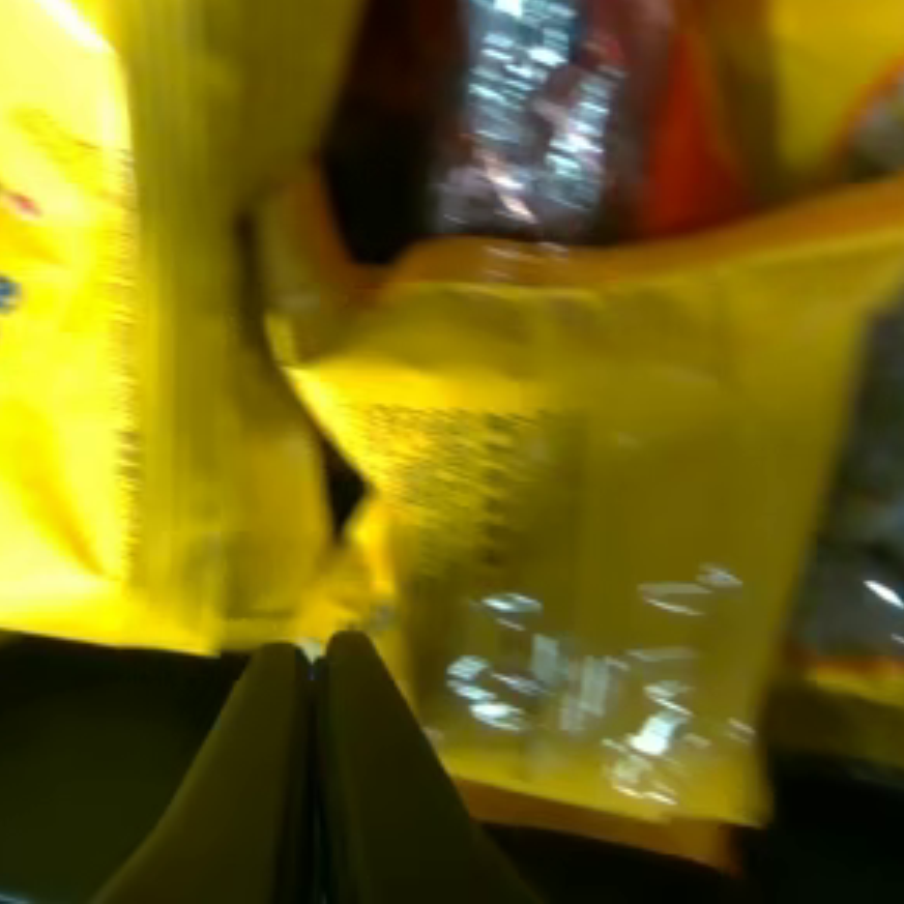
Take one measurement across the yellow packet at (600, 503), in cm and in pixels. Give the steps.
Real span ≈ 5.8 cm
Opposite edges: (598, 250), (604, 809)
Span in pixels = sqrt((604 - 598)^2 + (809 - 250)^2) = 559 px
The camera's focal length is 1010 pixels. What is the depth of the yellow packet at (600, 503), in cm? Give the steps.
Depth = focal length * real span / span in pixels = 1010 * 5.8 / 559 = 10.5 cm
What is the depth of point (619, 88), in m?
0.099
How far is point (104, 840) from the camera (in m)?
0.113
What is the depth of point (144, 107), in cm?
7.8
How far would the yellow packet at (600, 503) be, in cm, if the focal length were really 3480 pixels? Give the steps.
Depth = focal length * real span / span in pixels = 3480 * 5.8 / 559 = 36.1 cm
